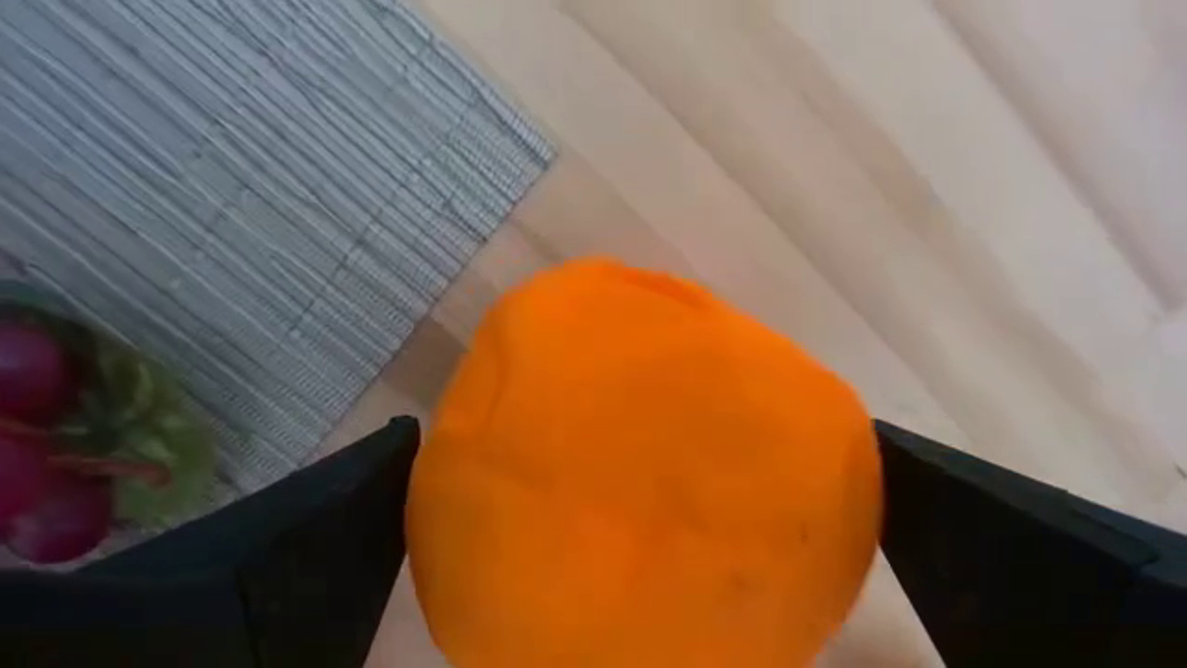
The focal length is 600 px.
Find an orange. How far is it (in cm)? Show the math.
Position in the image: (644, 494)
Edge pixels: (416, 463), (878, 463)
Span in the image = 878 - 416 = 462 px
Physical span ≈ 7.2 cm
Depth = focal length · physical span / span in the image = 600 · 7.2 / 462 = 9.4 cm
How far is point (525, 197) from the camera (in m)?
0.126
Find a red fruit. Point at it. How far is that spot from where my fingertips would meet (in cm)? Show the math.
Where the fingertips would meet: pixel (647, 440), depth ≈ 10.9 cm
Red fruit: pixel (34, 364), depth ≈ 10.4 cm
Ahead = object depth - fingertip depth = 10.4 - 10.9 = -0.5 cm
Right of the fingertips ≈ -10.8 cm
Down from the fingertips ≈ -1.4 cm
Straight-line distance = √(ahead² + right² + down²) = √((-0.5)² + (-10.8)² + (-1.4)²) = 10.9 cm
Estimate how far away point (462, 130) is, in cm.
12.2
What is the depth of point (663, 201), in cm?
12.8
